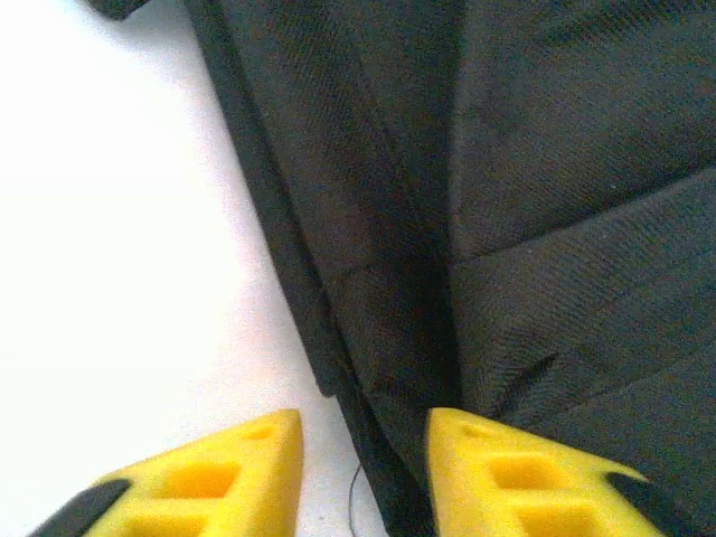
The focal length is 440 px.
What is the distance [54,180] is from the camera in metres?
0.124

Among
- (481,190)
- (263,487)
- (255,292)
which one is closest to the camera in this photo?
(263,487)

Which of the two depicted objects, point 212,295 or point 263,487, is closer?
point 263,487

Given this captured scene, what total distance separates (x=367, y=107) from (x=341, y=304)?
0.051m

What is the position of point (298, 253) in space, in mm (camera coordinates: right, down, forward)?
(-17, -4, 123)

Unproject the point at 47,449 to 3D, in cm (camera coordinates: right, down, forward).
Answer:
(-8.4, 4.9, 11.7)

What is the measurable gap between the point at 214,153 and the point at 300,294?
0.052m

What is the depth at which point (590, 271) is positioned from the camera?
91 mm

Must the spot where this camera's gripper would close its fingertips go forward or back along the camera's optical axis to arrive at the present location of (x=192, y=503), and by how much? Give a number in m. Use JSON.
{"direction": "back", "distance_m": 0.034}

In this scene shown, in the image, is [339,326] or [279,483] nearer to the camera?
[279,483]

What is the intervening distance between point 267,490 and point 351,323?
2.01 inches

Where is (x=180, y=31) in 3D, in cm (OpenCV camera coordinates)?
(-5.6, -7.4, 13.7)

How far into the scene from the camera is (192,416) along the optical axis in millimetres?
127

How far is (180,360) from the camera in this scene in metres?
0.127

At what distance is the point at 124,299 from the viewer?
0.411 feet

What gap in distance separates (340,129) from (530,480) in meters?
0.088

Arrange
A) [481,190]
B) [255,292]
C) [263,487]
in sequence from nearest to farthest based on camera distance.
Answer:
[263,487], [481,190], [255,292]

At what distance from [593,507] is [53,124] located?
0.512 ft

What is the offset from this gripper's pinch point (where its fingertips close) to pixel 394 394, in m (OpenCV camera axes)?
(0.008, -0.002, 0.019)

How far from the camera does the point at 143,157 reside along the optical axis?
0.130 metres

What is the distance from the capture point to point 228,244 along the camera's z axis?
0.133 meters

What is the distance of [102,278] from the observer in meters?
0.125

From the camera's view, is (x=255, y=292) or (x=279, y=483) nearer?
(x=279, y=483)

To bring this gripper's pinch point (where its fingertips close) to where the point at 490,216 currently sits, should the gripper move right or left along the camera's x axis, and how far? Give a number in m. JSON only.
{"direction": "right", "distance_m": 0.027}

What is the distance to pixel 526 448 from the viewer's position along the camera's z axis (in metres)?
0.072

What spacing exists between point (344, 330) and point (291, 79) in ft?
0.215

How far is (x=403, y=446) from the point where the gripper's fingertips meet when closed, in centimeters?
2.6
